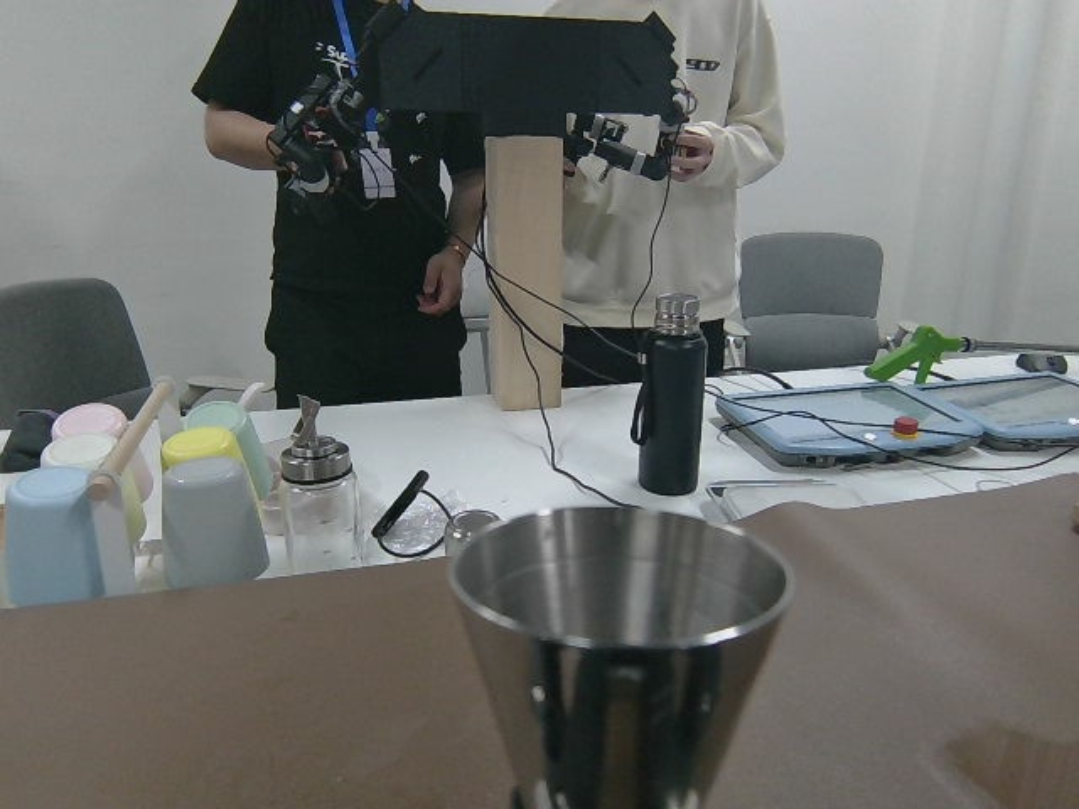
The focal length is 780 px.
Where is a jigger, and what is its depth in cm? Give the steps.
Pixel: (594, 703)
Opposite edges: (477, 658), (764, 658)
Size in pixels = 764 - 477 = 287 px
Actual size ≈ 7.1 cm
Distance from the camera = focal length × actual size / size in pixels = 780 × 7.1 / 287 = 19.3 cm
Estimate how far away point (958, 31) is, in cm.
263.3
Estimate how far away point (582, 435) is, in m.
1.088
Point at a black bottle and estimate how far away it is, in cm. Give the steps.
Pixel: (668, 413)
Opposite edges: (662, 492), (677, 294)
Size in pixels = √((677 - 662)² + (492 - 294)²) = 199 px
Actual size ≈ 22.7 cm
Distance from the camera = focal length × actual size / size in pixels = 780 × 22.7 / 199 = 89.0 cm
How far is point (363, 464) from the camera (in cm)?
98.6
